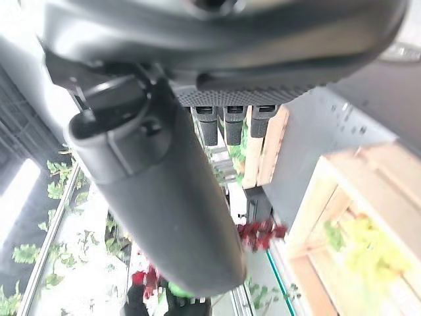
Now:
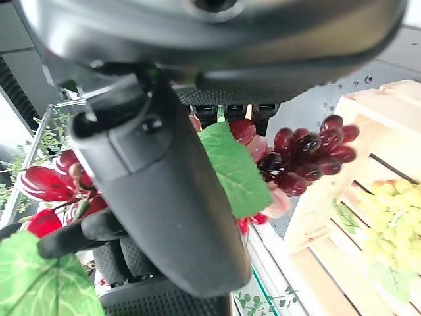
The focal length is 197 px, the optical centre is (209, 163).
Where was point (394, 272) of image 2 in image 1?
[366, 289]
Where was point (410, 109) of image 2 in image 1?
[369, 176]
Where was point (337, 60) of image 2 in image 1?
on the gripper
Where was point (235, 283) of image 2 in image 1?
on the gripper
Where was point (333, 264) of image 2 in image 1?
[326, 272]
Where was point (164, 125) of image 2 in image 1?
on the gripper
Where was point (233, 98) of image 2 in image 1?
on the gripper
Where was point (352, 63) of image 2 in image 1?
on the gripper
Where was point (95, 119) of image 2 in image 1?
on the gripper
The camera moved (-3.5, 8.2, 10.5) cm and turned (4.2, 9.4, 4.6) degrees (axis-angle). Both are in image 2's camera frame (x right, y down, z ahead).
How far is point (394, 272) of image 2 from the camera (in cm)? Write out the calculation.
Match in image 1: (366, 289)
Lens distortion: small
Corrected for the turn = (366, 289) rotated by (-4.2, -9.4, -4.6) degrees = (333, 283)
Disparity in x = 333 - 394 = -61 px
Pixels from centre = 333 - 209 = 124 px
Depth = (focal length * move right - pixels from centre * move ahead) / disparity = (197 * (-3.5) - 124 * 10.5) / (-61) = (-689.5 - 1302) / (-61) = -1991.5 / (-61) = 32.6 cm
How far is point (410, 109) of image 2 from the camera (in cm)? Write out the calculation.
Match in image 1: (369, 176)
Lens distortion: small
Corrected for the turn = (369, 176) rotated by (-4.2, -9.4, -4.6) degrees = (323, 178)
Disparity in x = 323 - 410 = -87 px
Pixels from centre = 323 - 209 = 114 px
Depth = (focal length * move right - pixels from centre * move ahead) / disparity = (197 * (-3.5) - 114 * 10.5) / (-87) = (-689.5 - 1197) / (-87) = -1886.5 / (-87) = 21.7 cm
